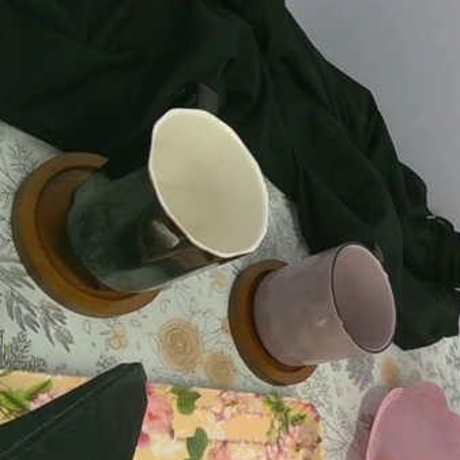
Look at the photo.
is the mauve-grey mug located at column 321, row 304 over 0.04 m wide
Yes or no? yes
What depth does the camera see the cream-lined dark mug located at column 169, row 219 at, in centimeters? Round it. 28 cm
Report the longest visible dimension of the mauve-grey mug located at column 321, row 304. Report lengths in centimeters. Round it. 12 cm
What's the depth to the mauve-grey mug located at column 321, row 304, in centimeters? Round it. 43 cm
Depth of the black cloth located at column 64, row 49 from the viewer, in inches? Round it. 14 in
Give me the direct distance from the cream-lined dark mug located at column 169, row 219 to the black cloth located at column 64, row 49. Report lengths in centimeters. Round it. 17 cm
